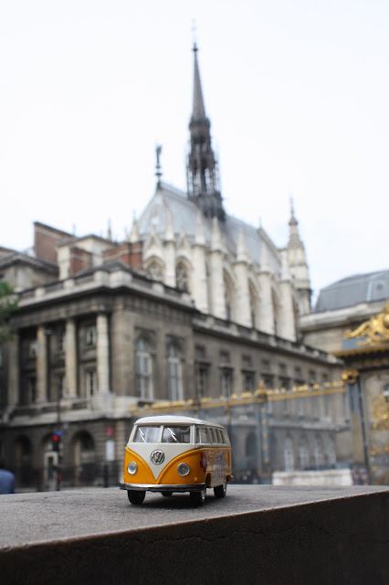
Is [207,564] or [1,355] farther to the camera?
[1,355]

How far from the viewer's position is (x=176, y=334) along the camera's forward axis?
3691 cm

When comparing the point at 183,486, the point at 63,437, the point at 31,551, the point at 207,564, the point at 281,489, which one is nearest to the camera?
the point at 31,551

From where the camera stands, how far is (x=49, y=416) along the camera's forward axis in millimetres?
33469

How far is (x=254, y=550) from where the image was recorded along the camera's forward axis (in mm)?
3188

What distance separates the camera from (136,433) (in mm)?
5648

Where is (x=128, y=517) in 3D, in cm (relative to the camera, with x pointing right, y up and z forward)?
(-35, -119, 349)

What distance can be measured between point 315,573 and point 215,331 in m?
37.6

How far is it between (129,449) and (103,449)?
26.3 meters

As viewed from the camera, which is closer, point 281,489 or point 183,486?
point 183,486

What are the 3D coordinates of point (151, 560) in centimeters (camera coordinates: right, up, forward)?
(-17, -105, 258)

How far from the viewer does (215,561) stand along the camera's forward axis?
115 inches

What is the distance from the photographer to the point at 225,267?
192ft

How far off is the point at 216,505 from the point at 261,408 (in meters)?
19.7

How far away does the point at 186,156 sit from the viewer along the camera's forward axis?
79.3 metres

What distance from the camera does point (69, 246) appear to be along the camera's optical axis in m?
41.8

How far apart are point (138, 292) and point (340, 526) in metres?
30.4

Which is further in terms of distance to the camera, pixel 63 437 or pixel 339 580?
pixel 63 437

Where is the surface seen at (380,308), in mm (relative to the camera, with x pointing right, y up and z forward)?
(15593, -1341, 55531)

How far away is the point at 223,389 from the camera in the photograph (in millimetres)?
41625

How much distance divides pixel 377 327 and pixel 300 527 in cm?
1198

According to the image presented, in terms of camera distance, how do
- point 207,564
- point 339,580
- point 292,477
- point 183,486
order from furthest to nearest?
point 292,477, point 183,486, point 339,580, point 207,564

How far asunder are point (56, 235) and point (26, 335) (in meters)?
9.61
